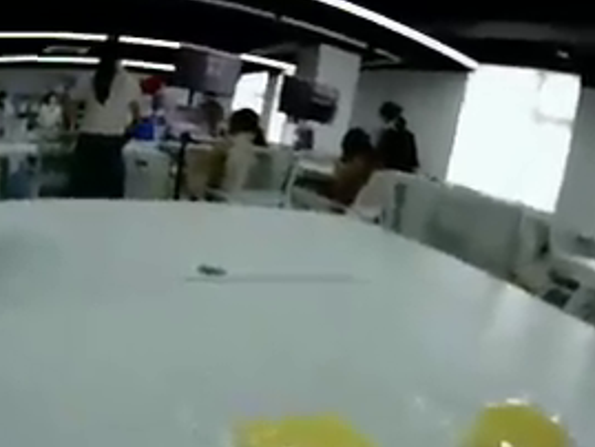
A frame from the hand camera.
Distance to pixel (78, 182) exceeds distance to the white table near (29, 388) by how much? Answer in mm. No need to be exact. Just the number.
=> 2342
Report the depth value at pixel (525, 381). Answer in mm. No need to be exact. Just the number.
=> 460
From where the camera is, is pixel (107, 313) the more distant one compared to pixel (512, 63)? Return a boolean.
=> False
